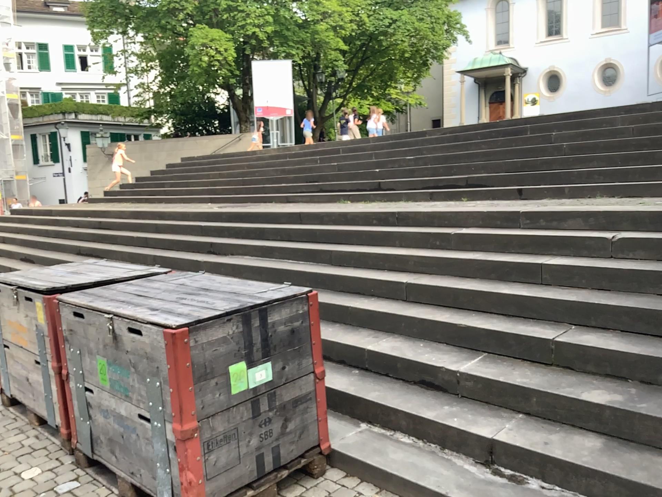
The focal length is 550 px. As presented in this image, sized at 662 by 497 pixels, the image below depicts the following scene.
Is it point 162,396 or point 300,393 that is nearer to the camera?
point 162,396

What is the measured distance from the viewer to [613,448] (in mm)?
2383

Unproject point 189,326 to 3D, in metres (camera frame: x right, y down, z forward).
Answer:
(-0.56, 0.32, 2.26)

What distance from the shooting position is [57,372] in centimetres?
331

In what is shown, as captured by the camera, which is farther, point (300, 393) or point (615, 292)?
point (615, 292)

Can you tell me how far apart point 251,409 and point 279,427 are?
216 mm

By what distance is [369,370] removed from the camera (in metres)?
3.51

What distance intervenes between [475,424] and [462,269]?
1682 millimetres

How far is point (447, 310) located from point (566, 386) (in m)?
1.09

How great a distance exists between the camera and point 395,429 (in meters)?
2.97

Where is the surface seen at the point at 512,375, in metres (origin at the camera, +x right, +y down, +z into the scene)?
(1.01, 0.68, 2.98)

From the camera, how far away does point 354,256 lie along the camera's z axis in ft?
16.4

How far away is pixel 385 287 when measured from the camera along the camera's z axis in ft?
14.1

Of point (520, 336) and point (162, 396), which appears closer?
point (162, 396)

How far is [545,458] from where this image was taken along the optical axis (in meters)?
2.41

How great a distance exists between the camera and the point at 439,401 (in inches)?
119

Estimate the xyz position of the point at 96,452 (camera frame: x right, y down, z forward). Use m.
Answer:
(-1.28, 1.14, 3.09)

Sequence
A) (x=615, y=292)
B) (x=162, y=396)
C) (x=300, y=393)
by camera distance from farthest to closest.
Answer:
1. (x=615, y=292)
2. (x=300, y=393)
3. (x=162, y=396)

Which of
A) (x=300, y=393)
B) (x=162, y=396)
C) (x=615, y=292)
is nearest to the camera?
(x=162, y=396)

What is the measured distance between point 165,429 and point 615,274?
2.77 metres

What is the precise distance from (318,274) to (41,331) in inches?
87.1

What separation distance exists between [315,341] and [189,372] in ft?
2.26

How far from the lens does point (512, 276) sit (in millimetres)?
3881
